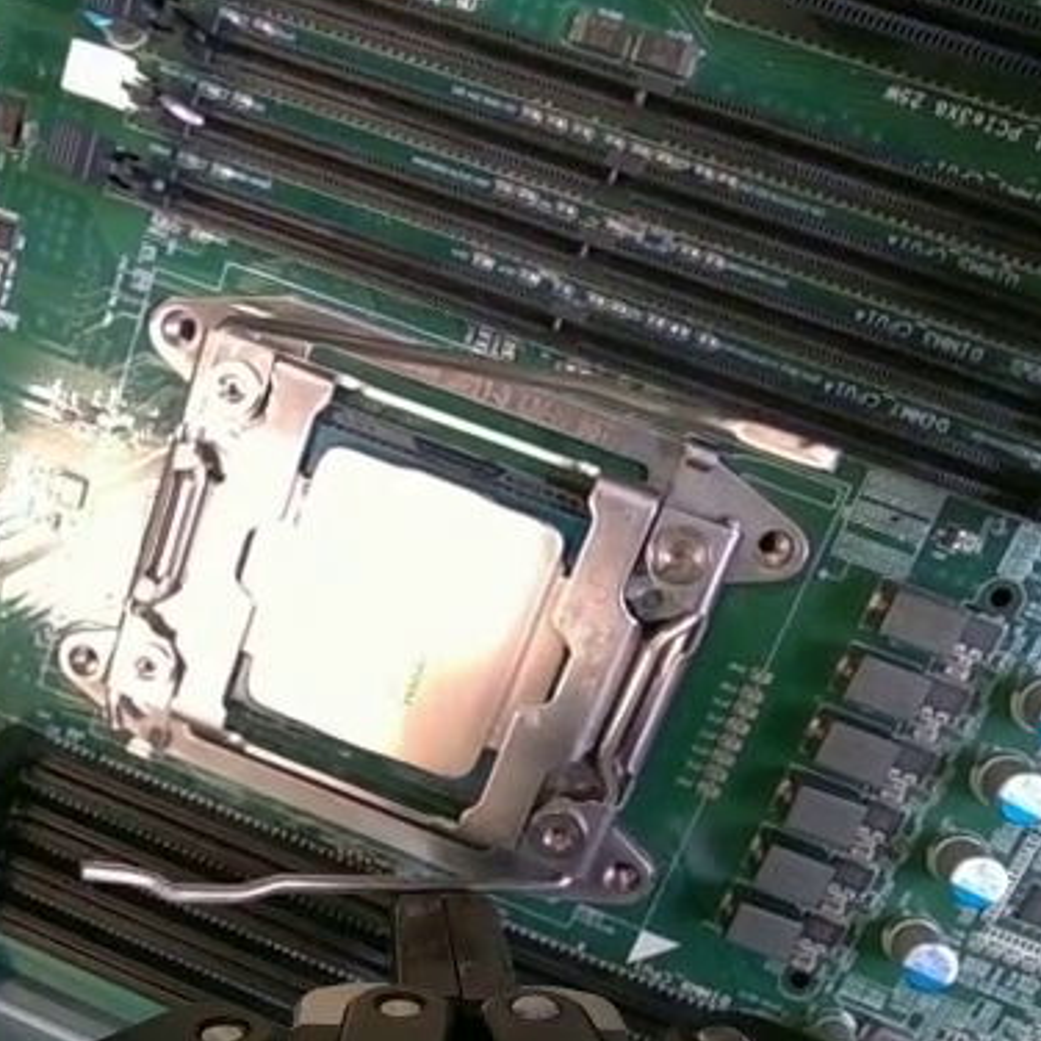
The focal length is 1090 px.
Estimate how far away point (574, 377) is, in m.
0.154
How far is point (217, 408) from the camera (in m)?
0.162
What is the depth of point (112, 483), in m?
0.174
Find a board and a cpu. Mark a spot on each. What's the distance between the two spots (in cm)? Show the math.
Board: at (45, 480), depth ≈ 17.6 cm
Cpu: at (400, 607), depth ≈ 16.2 cm
Difference across the image ≈ 6.0 cm
Depth difference = 17.6 - 16.2 = 1.4 cm
Total distance = √(difference across the image² + depth difference²) = √(6.0² + 1.4²) = 6.2 cm
